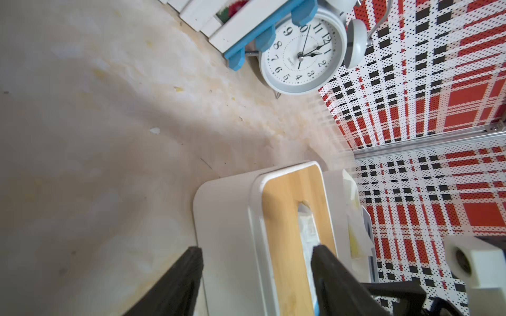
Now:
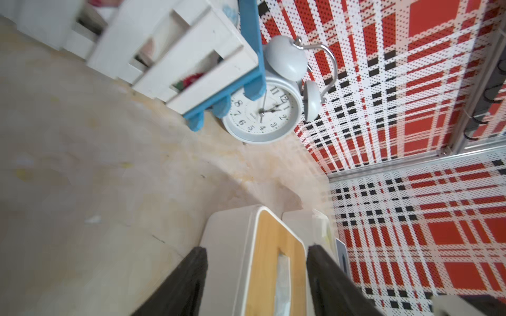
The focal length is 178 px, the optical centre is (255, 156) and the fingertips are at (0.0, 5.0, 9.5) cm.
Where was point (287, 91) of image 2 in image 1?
[332, 27]
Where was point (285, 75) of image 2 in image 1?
[334, 4]
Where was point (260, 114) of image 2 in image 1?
[299, 58]
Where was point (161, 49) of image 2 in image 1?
out of view
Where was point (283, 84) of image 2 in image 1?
[330, 16]
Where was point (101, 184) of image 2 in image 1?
[158, 101]
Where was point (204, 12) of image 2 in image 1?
out of view
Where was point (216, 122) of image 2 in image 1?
[252, 70]
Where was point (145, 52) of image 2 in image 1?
out of view
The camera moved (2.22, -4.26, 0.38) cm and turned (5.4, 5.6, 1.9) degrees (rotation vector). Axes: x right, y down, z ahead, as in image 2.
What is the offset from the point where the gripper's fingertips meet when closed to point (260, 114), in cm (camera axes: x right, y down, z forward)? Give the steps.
Same point in image 1: (299, 58)
Lens distortion: small, but non-square pixels can throw off triangulation
Depth ≈ 22.6 cm
Right of the camera ≈ 0.6 cm
Down from the camera ≈ -5.0 cm
From the fingertips = (right, down, depth) − fingertips = (0.6, -5.0, 22.6) − (0.0, 5.0, 9.5) = (0.6, -10.0, 13.1) cm
Between the fingers? no
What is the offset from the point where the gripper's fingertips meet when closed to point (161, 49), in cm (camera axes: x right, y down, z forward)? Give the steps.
Same point in image 1: out of view, so can't triangulate
Depth ≈ 13.1 cm
Right of the camera ≈ -6.9 cm
Down from the camera ≈ -7.4 cm
From the fingertips = (right, down, depth) − fingertips = (-6.9, -7.4, 13.1) − (0.0, 5.0, 9.5) = (-6.9, -12.4, 3.6) cm
Between the fingers? no
